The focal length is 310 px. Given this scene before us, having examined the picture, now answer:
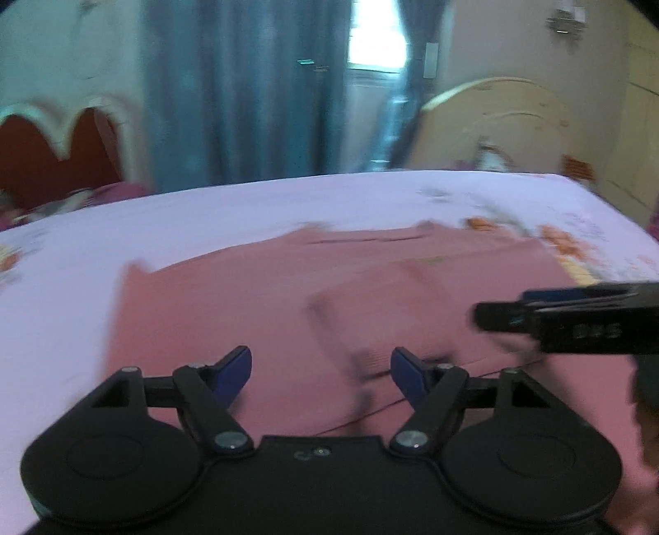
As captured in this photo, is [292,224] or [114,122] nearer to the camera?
[292,224]

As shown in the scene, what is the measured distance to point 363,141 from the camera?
1.342 metres

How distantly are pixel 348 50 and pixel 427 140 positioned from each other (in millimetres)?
601

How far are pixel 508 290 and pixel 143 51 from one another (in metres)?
1.393

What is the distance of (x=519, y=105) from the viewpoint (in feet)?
4.169

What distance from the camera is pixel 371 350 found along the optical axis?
0.723ft

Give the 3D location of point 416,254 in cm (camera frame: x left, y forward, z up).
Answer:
(-10.3, 32.9, 2.6)

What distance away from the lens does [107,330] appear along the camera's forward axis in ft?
0.725

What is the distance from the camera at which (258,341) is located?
224 mm

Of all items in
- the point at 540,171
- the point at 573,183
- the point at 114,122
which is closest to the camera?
the point at 573,183

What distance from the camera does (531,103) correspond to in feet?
4.141

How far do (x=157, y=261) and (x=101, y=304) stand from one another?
0.270ft

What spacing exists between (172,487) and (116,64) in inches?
60.85

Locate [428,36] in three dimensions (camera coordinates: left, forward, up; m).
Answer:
(-0.467, 0.986, 1.066)

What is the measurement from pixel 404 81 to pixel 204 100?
2.798 feet

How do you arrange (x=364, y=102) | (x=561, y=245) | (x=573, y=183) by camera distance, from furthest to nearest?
(x=364, y=102) > (x=573, y=183) > (x=561, y=245)

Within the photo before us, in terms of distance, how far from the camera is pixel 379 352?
0.218 meters

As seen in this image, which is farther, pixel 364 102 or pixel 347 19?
pixel 364 102

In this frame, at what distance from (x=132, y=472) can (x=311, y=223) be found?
35.6 cm

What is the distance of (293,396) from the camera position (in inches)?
7.37

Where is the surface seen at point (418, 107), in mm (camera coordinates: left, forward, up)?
(-431, 1186, 766)

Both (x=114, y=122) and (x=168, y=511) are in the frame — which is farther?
(x=114, y=122)

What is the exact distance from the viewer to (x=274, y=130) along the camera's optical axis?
46.31 inches
